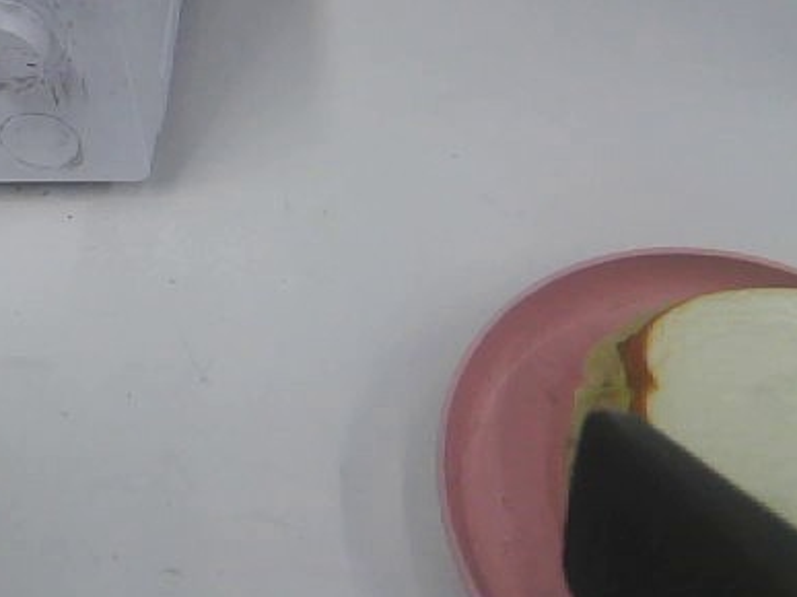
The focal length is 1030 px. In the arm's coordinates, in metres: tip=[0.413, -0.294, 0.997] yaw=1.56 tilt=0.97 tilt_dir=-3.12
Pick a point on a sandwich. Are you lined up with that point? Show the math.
Sandwich: at (791, 385)
Where the gripper would land, going straight down: below the picture
Error right in the picture ≈ 0.176 m
Error up in the picture ≈ 0.113 m
Picture right, in the arm's axes = (cos(yaw), sin(yaw)) = (cos(1.56), sin(1.56)) = (0.011, 1.000)
Picture up, in the arm's axes = (-sin(yaw), cos(yaw)) = (-1.000, 0.011)
Move = error right · picture right + error up · picture up = 0.176 · (0.011, 1.000) + 0.113 · (-1.000, 0.011) = (-0.111, 0.177) m
Goal = tip + move = (0.413, -0.294) + (-0.111, 0.177) = (0.302, -0.117) m
Length of the move = √((-0.111)² + 0.177²) = 0.209 m
Lined up (within 0.02 m)? 0.209 ≥ 0.02, so no
